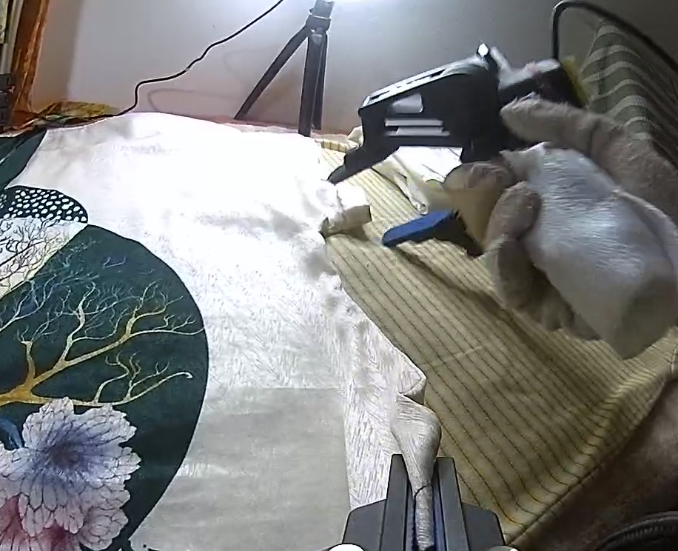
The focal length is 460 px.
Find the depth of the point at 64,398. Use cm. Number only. 15.6
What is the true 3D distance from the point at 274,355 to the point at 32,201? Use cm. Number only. 23.7
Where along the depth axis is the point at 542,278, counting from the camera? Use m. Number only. 0.197
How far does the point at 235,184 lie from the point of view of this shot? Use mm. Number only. 361
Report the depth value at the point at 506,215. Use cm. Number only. 20.1
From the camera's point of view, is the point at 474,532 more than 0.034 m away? Yes
